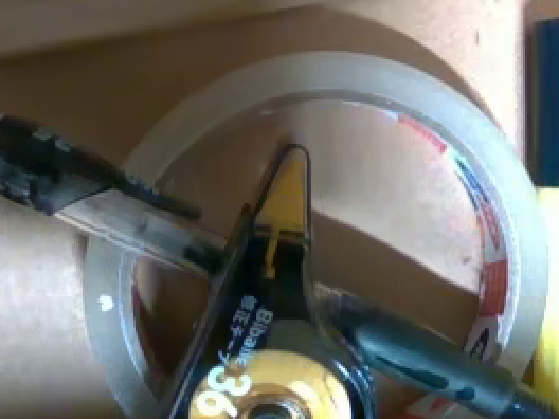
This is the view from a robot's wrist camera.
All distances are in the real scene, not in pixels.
> Please give distance of point (123, 303) from point (20, 322). Tell me briefly.
Looks like 0.9 inches.
> Please give distance of point (545, 413) from point (399, 100). Tell me briefly.
Looks like 2.7 inches.
> Please give distance of point (452, 121) from point (350, 204). Tell me briefly.
Looks like 1.0 inches.
